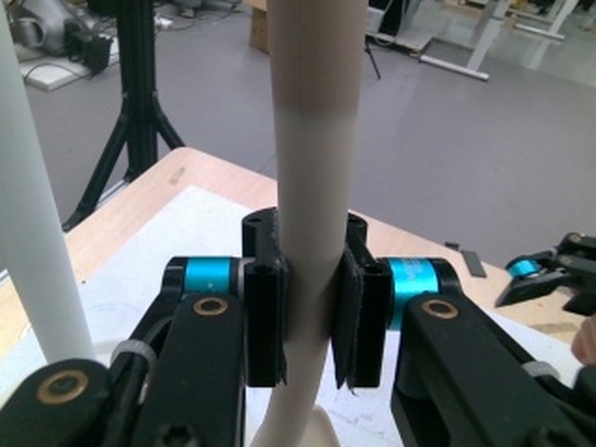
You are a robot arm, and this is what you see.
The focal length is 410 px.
- the surface at x=60, y=38 / the surface at x=88, y=108 distance: 0.49 meters.
- the surface at x=222, y=21 / the surface at x=233, y=43 distance: 0.43 meters.
- the surface at x=259, y=302 / the surface at x=228, y=155 distance: 1.68 meters.
- shallower of the surface at x=259, y=302 and the surface at x=379, y=25: The surface at x=259, y=302.
- greater camera distance (the surface at x=222, y=21, the surface at x=228, y=155): The surface at x=222, y=21.
- camera range to the surface at x=233, y=43: 2.65 meters.
- the surface at x=60, y=38 camera distance: 1.92 meters.
- the surface at x=88, y=108 z distance from camera: 1.78 meters.
